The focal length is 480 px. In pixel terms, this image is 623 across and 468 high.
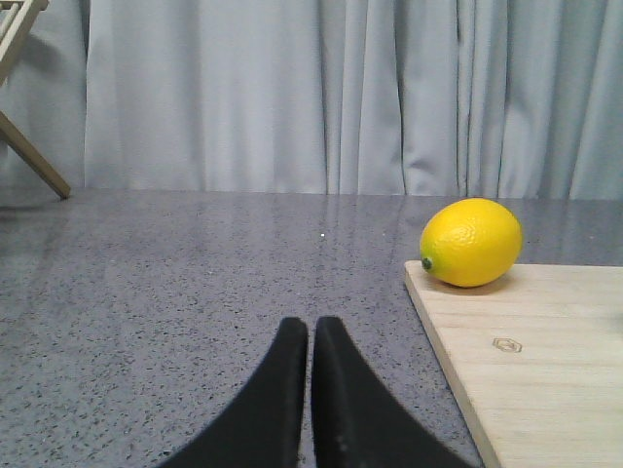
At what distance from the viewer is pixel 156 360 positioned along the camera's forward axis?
31.4 centimetres

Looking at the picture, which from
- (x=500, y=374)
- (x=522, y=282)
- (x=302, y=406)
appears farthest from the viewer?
(x=522, y=282)

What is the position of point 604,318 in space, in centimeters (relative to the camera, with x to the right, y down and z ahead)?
(20.7, 7.3, 34.3)

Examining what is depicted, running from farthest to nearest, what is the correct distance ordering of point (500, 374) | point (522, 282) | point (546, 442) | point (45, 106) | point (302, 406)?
point (45, 106) → point (522, 282) → point (500, 374) → point (546, 442) → point (302, 406)

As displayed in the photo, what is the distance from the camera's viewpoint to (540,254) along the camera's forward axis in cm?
51.8

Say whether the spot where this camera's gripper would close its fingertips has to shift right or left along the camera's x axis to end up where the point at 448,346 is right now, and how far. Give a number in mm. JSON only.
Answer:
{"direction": "right", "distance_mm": 85}

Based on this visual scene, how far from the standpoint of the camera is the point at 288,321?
11.0cm

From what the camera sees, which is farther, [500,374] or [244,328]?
[244,328]

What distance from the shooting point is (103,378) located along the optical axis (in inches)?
11.60

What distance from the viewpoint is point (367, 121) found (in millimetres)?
716

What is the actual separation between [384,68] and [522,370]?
515 mm

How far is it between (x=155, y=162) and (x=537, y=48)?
58.9cm

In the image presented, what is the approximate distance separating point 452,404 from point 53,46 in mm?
691

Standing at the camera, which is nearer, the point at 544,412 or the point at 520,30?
the point at 544,412

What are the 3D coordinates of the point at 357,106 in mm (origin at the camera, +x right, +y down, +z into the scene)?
(68, -160, 713)

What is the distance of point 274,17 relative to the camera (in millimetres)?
675

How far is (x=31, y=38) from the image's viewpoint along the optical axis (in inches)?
26.53

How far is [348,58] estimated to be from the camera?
69.1cm

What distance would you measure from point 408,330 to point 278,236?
23.6cm

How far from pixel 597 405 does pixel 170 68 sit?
0.648 metres

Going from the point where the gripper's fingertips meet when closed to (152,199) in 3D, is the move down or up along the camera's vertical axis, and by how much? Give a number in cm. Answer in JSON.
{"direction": "up", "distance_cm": 5.5}

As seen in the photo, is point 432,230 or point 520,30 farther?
point 520,30

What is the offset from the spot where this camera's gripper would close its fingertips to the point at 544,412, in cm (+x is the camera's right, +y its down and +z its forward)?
(11.7, 6.7, 12.8)

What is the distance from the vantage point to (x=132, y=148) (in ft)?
2.385

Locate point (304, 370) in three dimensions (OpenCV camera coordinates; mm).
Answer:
(-1, 29, 90)

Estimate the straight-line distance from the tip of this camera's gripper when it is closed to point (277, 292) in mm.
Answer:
301

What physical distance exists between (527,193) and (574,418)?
573 mm
